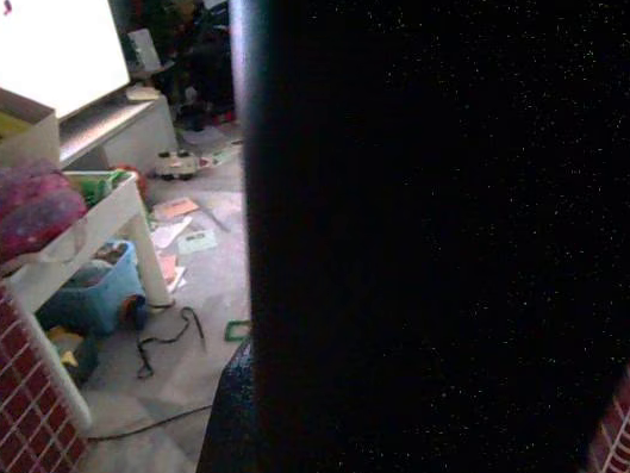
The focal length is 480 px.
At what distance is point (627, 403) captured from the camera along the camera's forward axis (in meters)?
0.494

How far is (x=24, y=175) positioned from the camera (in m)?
0.868

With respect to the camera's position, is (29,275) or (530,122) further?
(29,275)

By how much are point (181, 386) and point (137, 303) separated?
0.274 meters

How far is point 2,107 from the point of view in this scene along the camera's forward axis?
1.071 meters

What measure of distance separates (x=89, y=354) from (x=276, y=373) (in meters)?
1.172

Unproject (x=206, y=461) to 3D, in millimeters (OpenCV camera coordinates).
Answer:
(-17, 35, 74)

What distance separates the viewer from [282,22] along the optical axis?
0.155 ft

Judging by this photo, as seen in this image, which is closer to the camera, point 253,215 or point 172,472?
point 253,215

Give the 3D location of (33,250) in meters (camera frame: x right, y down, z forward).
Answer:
(-0.511, 0.026, 0.857)

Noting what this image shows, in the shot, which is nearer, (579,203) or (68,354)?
(579,203)

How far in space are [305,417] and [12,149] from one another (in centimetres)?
109.0

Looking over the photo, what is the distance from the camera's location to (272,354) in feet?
0.192

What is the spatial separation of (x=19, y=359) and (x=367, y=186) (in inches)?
34.49

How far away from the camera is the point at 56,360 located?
2.870 feet

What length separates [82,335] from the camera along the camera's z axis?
1.118 metres

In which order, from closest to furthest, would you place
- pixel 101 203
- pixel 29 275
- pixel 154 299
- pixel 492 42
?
pixel 492 42, pixel 29 275, pixel 101 203, pixel 154 299

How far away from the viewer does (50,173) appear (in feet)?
2.968

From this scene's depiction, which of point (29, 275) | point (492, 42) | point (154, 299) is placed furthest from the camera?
point (154, 299)

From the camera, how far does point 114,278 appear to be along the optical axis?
1.175 meters

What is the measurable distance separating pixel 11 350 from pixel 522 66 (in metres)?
0.875

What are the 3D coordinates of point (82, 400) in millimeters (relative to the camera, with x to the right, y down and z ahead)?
(-469, 331, 954)
